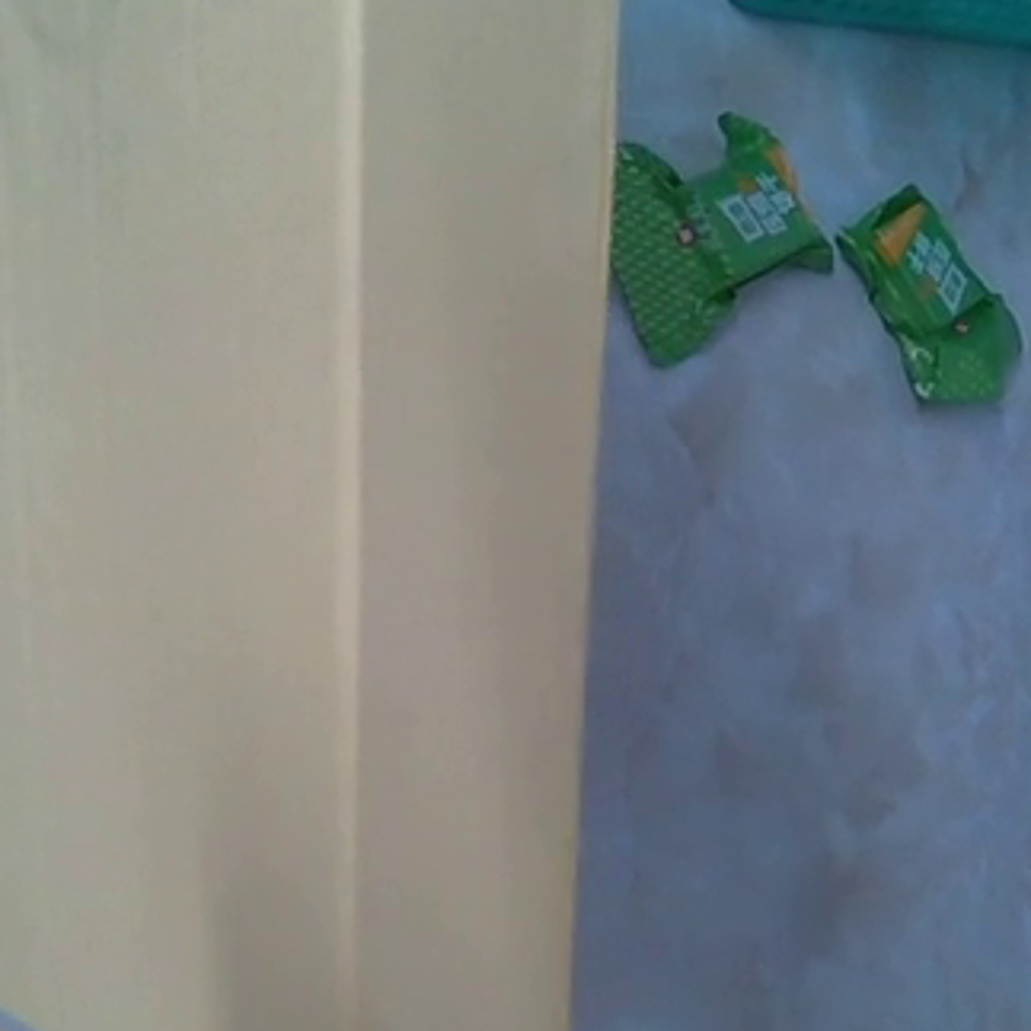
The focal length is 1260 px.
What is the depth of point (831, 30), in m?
0.450
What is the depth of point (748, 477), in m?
0.419
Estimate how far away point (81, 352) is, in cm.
13.6
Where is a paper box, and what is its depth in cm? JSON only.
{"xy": [43, 327], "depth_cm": 14.1}
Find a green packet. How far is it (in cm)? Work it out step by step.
Pixel: (959, 339)
Opposite edges: (884, 202), (988, 400)
Size in pixels = √((988 − 884)² + (400 − 202)²) = 224 px
Real size ≈ 7.8 cm
Distance from the camera = focal length × real size / size in pixels = 1260 × 7.8 / 224 = 43.9 cm
